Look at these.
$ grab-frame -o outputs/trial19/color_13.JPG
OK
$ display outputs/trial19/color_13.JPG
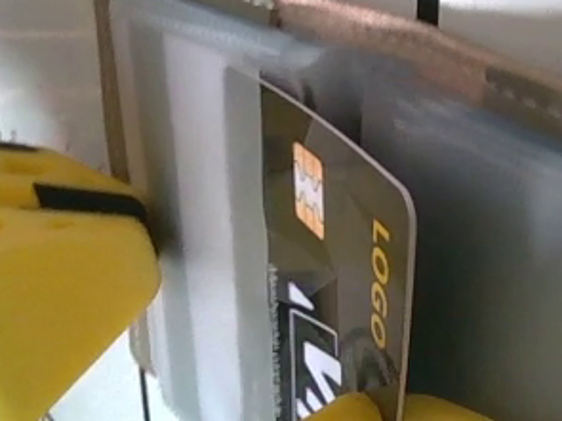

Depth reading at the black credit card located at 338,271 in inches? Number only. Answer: 4.0
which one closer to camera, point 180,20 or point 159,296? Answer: point 180,20
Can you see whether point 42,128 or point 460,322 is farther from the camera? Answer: point 42,128
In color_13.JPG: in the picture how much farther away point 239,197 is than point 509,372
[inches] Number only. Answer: 1.5
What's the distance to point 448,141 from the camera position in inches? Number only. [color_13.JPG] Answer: 3.4
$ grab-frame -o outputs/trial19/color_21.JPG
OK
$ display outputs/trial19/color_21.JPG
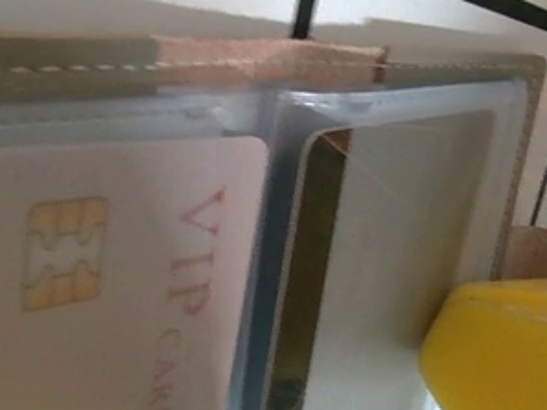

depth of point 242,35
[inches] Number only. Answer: 3.6
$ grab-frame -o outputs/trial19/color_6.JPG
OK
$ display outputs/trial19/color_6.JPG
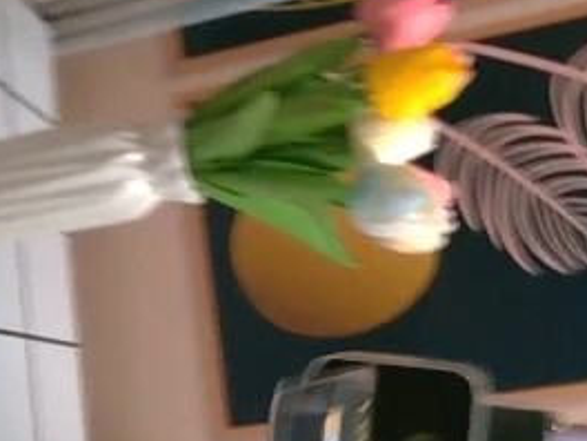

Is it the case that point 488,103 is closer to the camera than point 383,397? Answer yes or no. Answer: no
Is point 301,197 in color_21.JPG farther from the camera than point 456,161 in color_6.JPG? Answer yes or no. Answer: no
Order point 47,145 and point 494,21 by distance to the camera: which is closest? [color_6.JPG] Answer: point 47,145
